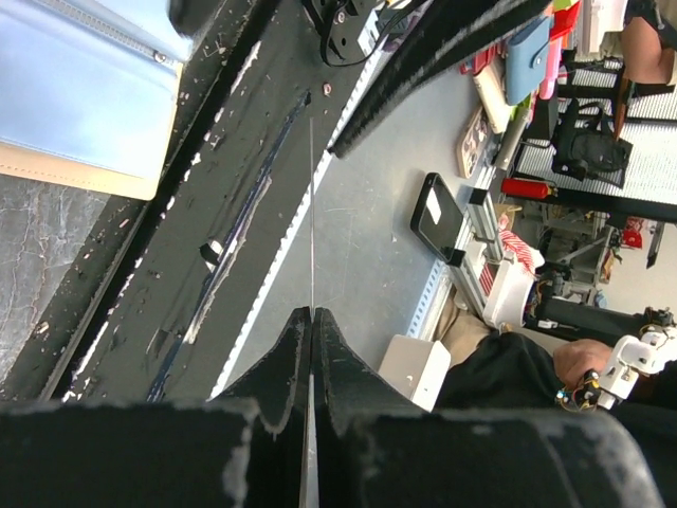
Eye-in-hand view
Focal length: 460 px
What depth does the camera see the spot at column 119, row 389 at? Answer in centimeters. About 28.0 cm.
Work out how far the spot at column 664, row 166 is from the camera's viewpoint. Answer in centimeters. About 363.1 cm.
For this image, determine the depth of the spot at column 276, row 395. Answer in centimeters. About 7.7 cm.
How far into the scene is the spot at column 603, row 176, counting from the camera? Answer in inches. About 142.7 in.
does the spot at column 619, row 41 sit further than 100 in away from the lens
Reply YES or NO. NO.
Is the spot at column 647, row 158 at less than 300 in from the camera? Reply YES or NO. YES.
